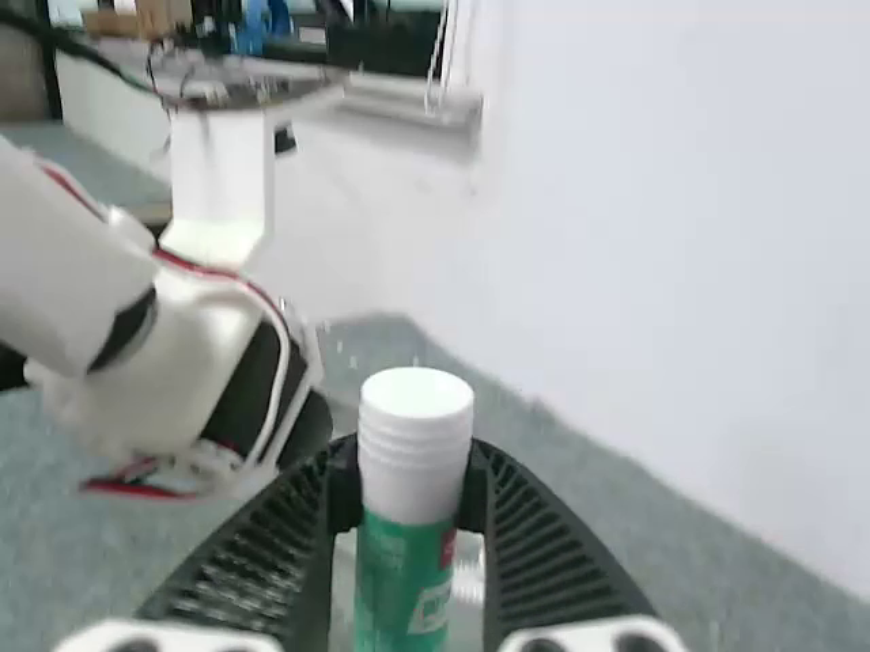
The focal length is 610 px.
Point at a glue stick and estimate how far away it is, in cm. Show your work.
Position in the image: (407, 523)
Opposite edges: (364, 508), (458, 510)
Apparent size = √((458 − 364)² + (510 − 508)²) = 94 px
Actual size ≈ 1.8 cm
Depth = focal length × actual size ÷ apparent size = 610 × 1.8 ÷ 94 = 11.7 cm
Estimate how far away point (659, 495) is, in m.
0.50
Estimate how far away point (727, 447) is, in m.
0.49
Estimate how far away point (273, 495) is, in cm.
10.2
